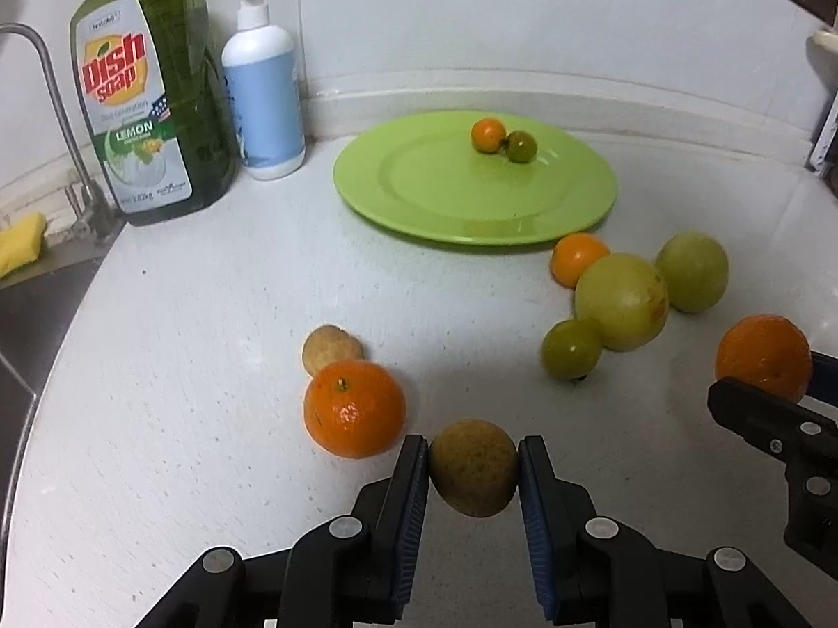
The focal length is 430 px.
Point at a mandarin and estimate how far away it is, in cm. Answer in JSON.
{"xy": [356, 407], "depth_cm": 15.6}
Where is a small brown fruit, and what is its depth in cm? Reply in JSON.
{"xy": [472, 469], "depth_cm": 10.8}
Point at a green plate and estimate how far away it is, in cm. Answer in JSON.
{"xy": [406, 195], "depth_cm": 30.0}
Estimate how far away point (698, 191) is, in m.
0.364
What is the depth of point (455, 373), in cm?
20.9
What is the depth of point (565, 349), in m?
0.195
